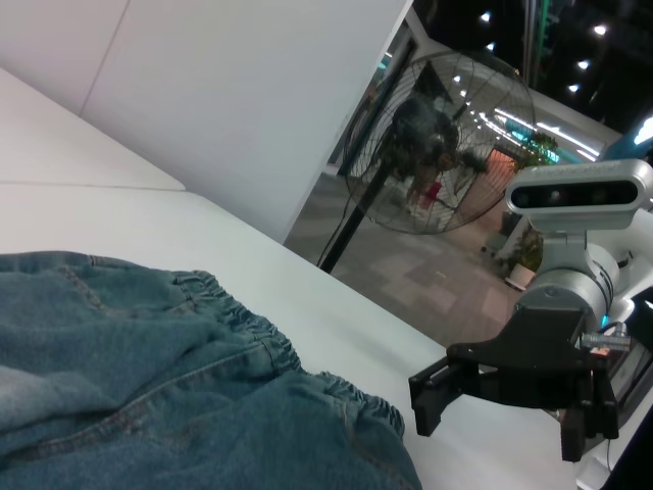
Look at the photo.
Seen from the camera, the spot at pixel (245, 419) lies at a depth of 0.358 meters.
Seen from the camera, the spot at pixel (53, 28) lies at a depth of 0.976 meters.
Seen from the camera, the waistband at (256, 331) lies at a depth of 0.456 meters.
